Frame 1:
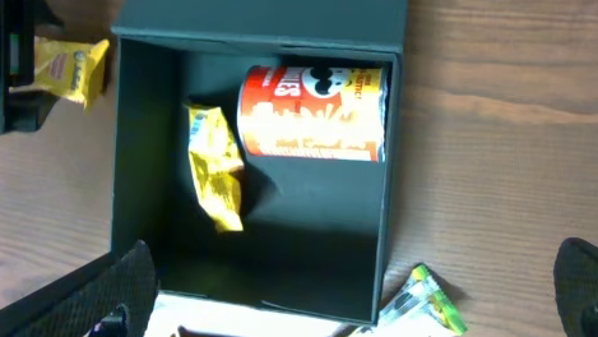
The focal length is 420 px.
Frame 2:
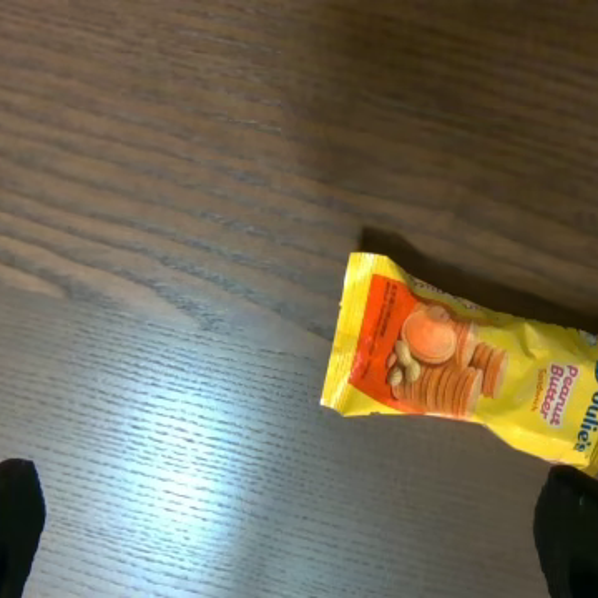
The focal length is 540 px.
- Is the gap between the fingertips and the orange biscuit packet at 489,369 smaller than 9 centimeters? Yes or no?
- No.
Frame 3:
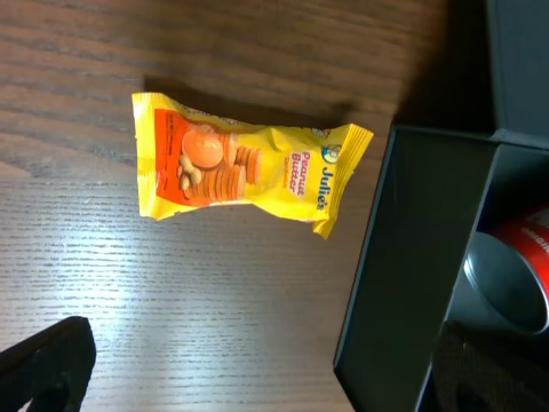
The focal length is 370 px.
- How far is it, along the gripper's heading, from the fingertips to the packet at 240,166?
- The packet at 240,166: 10.5 centimeters.
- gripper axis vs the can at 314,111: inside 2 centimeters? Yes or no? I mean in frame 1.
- No.
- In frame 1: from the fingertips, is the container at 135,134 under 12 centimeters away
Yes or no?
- No.
